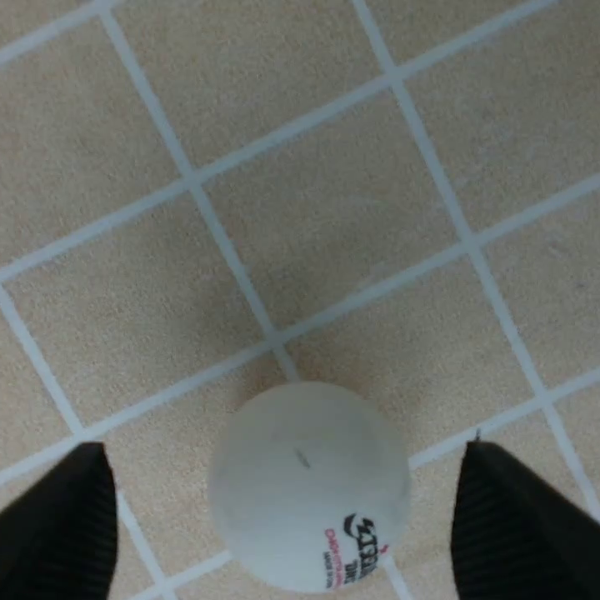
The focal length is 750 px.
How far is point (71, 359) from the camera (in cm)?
16.3
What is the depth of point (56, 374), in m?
0.163
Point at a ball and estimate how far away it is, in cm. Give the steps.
Position in the image: (311, 461)
Opposite edges: (208, 487), (410, 487)
Size in the image = 410 - 208 = 202 px
Physical size ~ 3.7 cm
Depth = focal length * physical size / size in the image = 750 * 3.7 / 202 = 13.7 cm
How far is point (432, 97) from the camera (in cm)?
15.9
